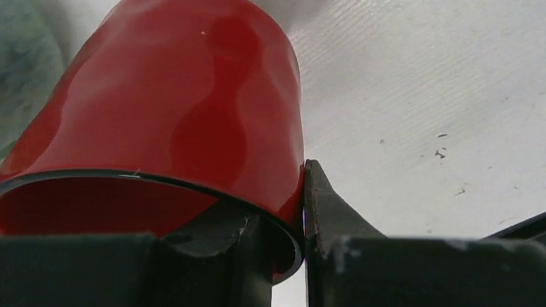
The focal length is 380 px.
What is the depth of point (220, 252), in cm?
5.9
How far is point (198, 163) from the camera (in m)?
0.092
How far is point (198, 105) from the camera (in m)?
0.101
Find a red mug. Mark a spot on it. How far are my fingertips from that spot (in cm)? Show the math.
Where the fingertips would meet: at (290, 165), depth ≈ 14.9 cm
Red mug: at (171, 117), depth ≈ 9.6 cm
Ahead = object depth − fingertip depth = 9.6 − 14.9 = -5.3 cm
Right of the fingertips ≈ -2.8 cm
Down from the fingertips ≈ -1.8 cm
Distance = √(ahead² + right² + down²) = √((-5.3)² + (-2.8)² + (-1.8)²) = 6.3 cm
